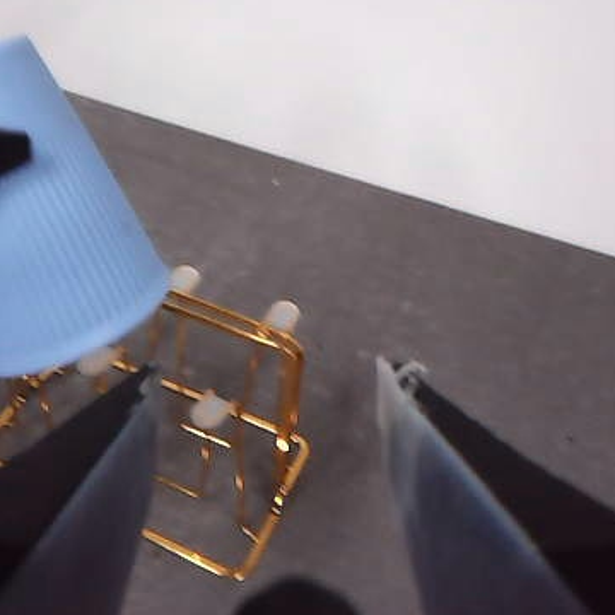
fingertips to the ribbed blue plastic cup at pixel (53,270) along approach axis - 0.11m
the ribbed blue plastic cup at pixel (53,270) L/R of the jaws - Left
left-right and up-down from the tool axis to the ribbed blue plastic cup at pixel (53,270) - 0.07m to the left / 0.03m down
